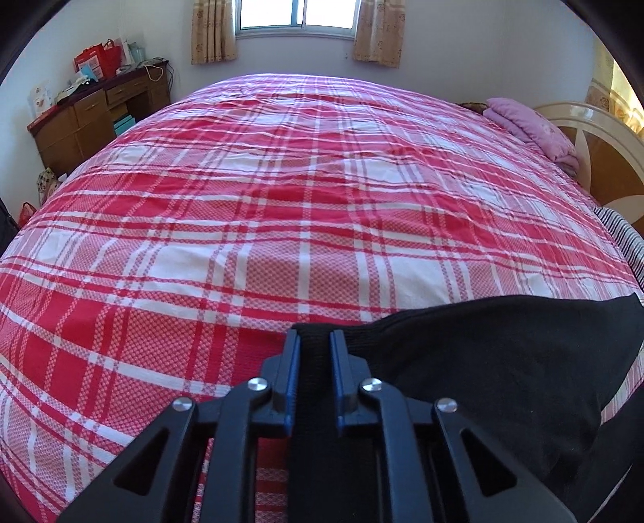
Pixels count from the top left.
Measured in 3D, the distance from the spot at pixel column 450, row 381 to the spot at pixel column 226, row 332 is 5.0 inches.
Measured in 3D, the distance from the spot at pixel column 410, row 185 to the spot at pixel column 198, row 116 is 14.1 inches.
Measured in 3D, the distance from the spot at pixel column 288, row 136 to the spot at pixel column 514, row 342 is 13.6 inches.
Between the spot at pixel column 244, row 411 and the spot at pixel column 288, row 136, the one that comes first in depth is the spot at pixel column 244, row 411.
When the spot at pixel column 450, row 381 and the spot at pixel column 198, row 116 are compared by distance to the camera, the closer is the spot at pixel column 450, row 381.
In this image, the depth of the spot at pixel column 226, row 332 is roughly 4.9 inches.
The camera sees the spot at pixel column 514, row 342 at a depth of 5.0 inches.
